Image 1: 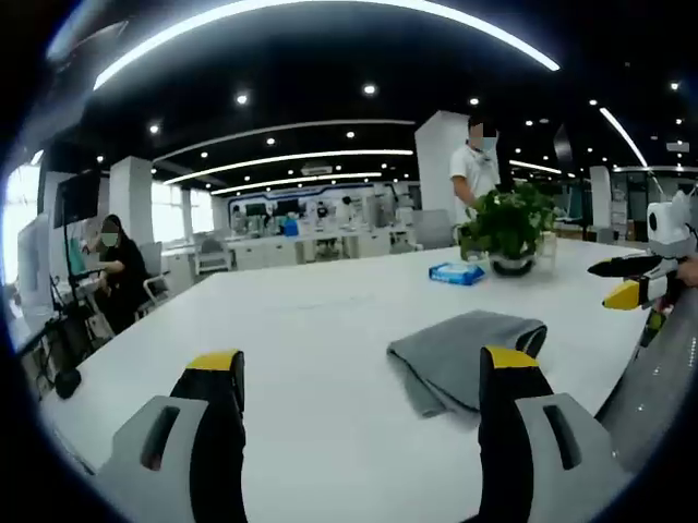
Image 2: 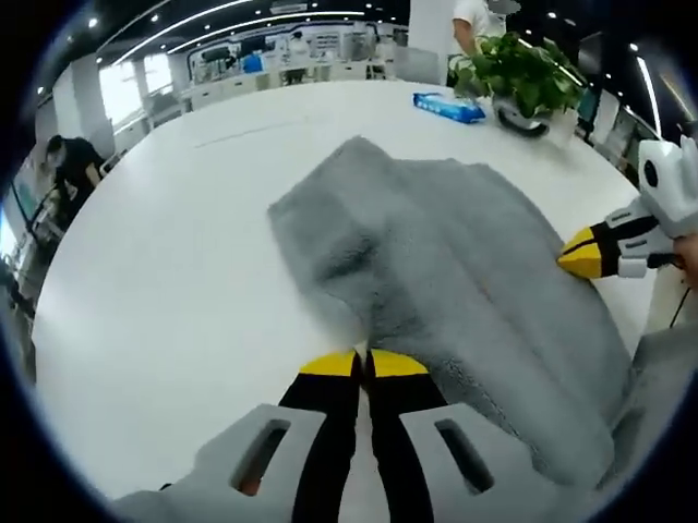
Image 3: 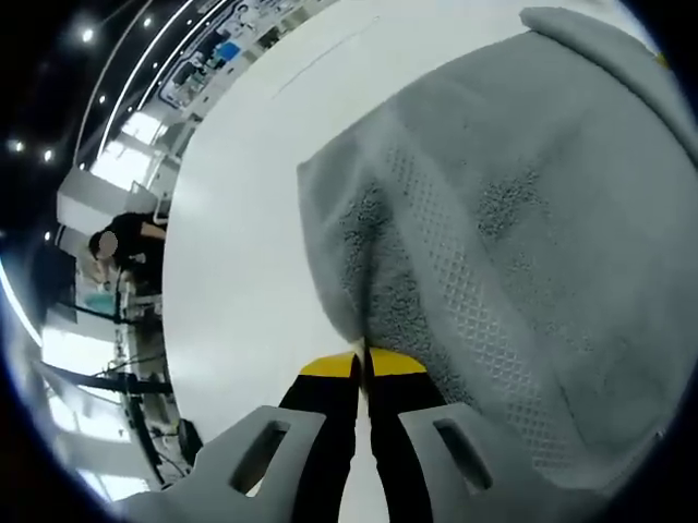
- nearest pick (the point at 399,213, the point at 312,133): the point at 399,213
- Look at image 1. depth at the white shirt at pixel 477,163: 1.579 meters
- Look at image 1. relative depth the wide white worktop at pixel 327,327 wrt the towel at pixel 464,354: 0.208 meters
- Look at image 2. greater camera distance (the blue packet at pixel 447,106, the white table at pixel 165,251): the blue packet
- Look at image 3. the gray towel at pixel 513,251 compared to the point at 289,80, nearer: the gray towel at pixel 513,251
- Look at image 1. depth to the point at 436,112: 3.557 meters
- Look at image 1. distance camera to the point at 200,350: 0.363 meters
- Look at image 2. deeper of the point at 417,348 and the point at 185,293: the point at 185,293
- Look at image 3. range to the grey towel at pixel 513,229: 0.098 meters
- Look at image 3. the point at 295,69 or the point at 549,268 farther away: the point at 295,69
